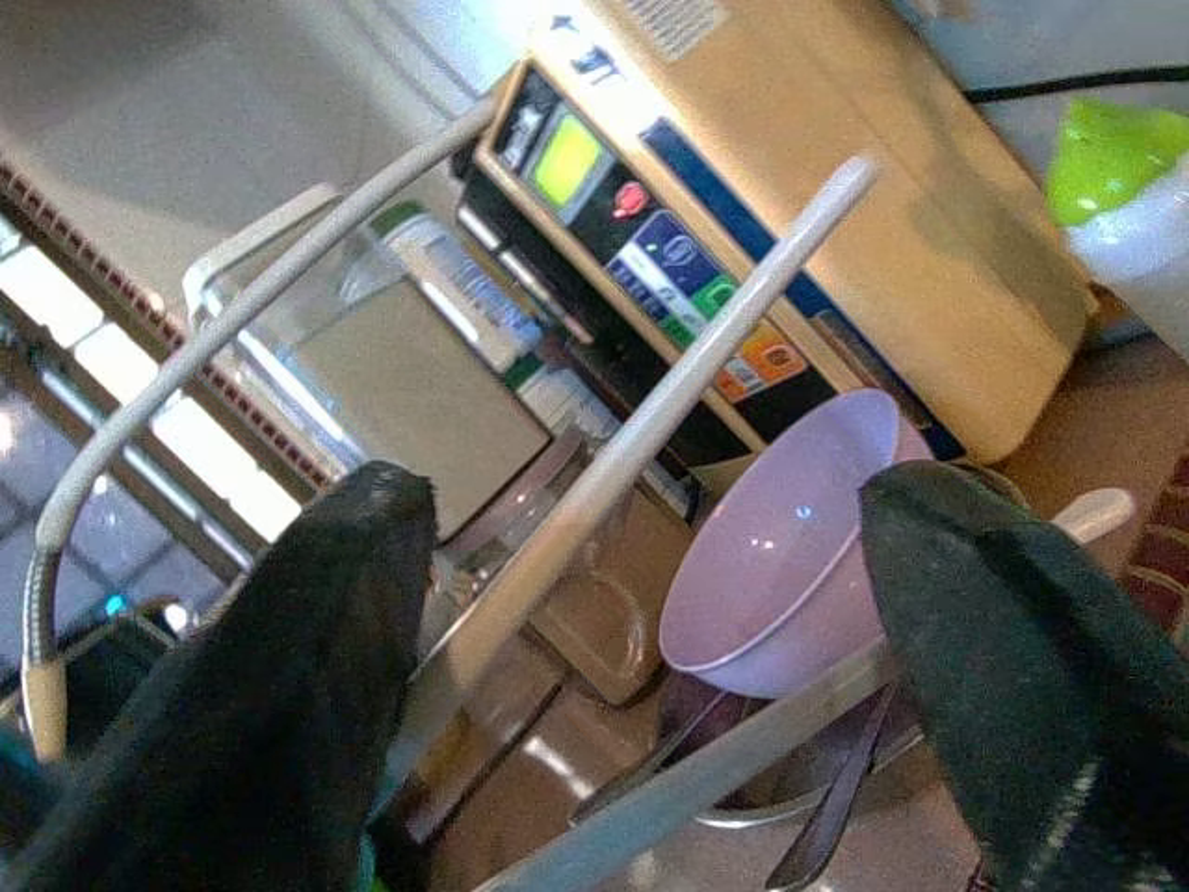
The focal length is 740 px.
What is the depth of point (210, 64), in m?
0.84
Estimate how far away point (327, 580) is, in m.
0.07
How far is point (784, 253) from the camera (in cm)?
14.8
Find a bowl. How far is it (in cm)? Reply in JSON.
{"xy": [810, 608], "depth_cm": 24.9}
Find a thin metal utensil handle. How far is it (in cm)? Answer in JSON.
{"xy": [814, 844], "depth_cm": 19.6}
